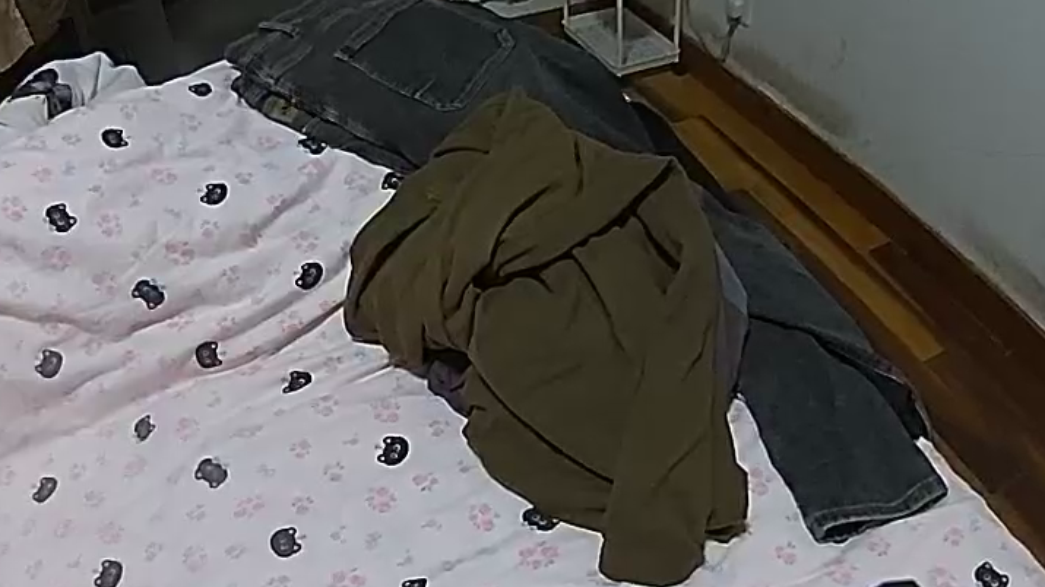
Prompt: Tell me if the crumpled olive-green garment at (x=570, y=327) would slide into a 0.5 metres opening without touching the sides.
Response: yes

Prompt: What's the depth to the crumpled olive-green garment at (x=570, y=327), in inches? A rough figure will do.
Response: 32 inches

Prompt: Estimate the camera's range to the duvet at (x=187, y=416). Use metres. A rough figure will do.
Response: 0.88 metres

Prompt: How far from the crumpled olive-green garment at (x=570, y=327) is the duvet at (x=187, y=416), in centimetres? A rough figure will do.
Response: 40 centimetres

